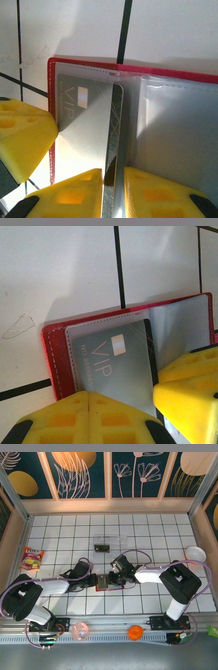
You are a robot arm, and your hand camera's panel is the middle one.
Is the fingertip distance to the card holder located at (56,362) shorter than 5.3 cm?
Yes
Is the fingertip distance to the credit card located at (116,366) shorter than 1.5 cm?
No
